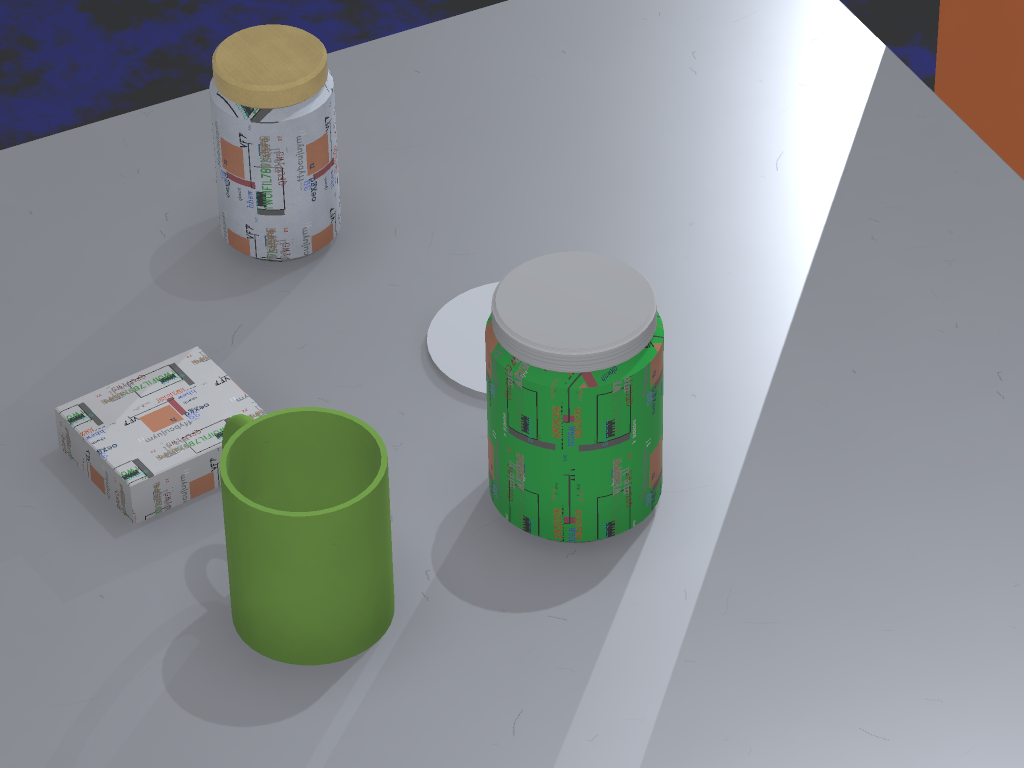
For this image, is the jar seen at 275,143 less than 1.6 m away from the camera?
a) Yes
b) No
Answer: b
Range to the box seen at 154,433?
a) 3.32 m
b) 1.99 m
c) 1.19 m
Answer: b
Can you tell how far the mug seen at 312,558 is from the camera?
a) 1.85 m
b) 2.79 m
c) 1.23 m
Answer: a
What depth would a depth sensor at the camera report for the surface at 660,343?
a) 0.97 m
b) 1.91 m
c) 1.36 m
Answer: b
What's the distance from my viewpoint to the surface at 97,401?
a) 3.26 m
b) 2.01 m
c) 5.30 m
d) 8.60 m
Answer: b
